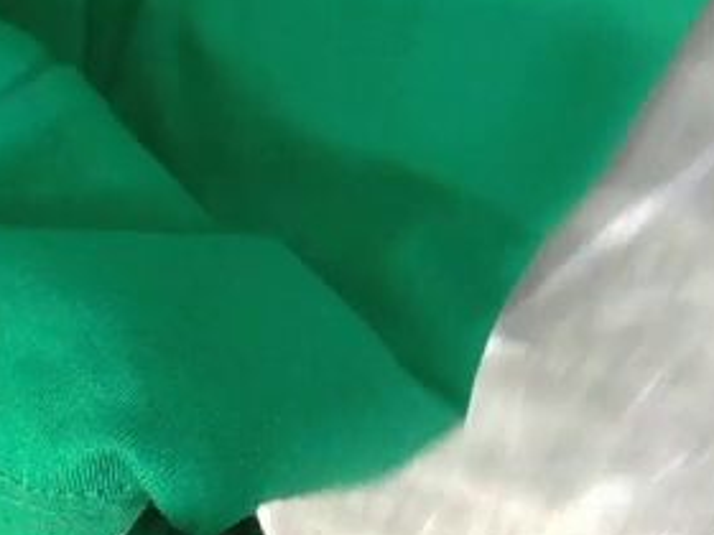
**Question:** The surface at (564, 159) is how far from the surface at (664, 233) in inches? Answer in JSON.
**Answer:** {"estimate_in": 1.1}

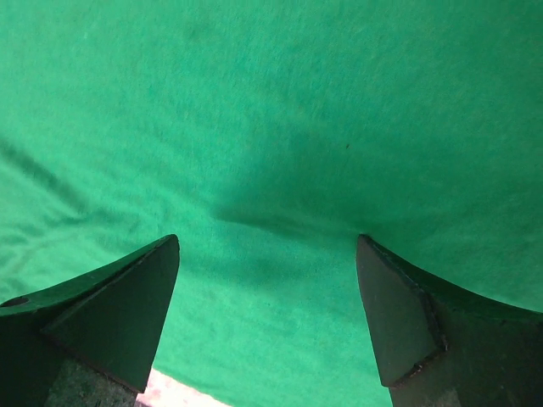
**Question:** The surface at (327, 353) is how far from the surface at (467, 394) in inches? Answer in JSON.
**Answer:** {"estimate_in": 5.6}

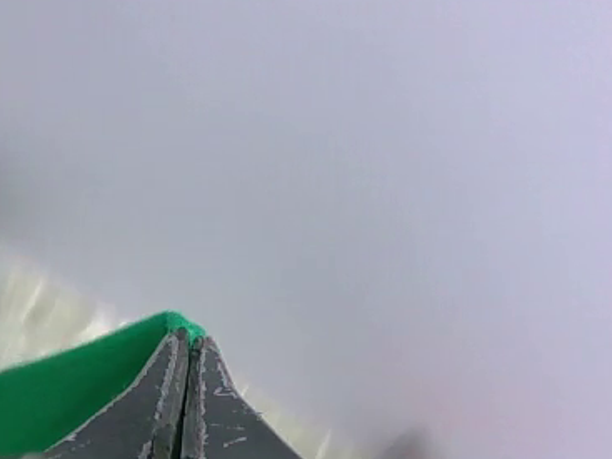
**Question:** The surface at (491, 232) is how far from the surface at (182, 209) in inches? Answer in JSON.
**Answer:** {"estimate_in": 10.9}

